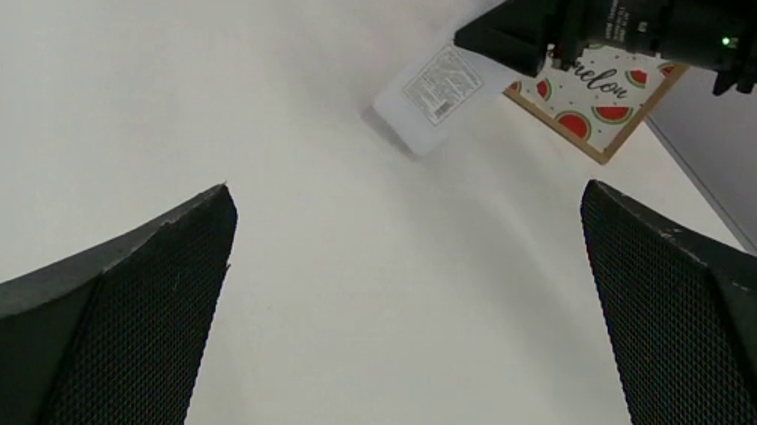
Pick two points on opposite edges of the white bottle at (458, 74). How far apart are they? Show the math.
Real size ≈ 7.1 cm
Opposite edges: (429, 46), (486, 100)
Size in the image = √((486 − 429)² + (100 − 46)²) = 79 px
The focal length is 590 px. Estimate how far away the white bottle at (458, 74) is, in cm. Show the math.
Distance = focal length × real size ÷ size in the image = 590 × 7.1 ÷ 79 = 53.0 cm
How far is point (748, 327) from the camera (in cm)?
7.4
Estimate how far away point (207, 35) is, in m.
0.57
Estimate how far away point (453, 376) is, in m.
0.42
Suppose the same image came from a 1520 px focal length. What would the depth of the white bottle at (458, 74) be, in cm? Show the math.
Distance = focal length × real size ÷ size in the image = 1520 × 7.1 ÷ 79 = 136.6 cm
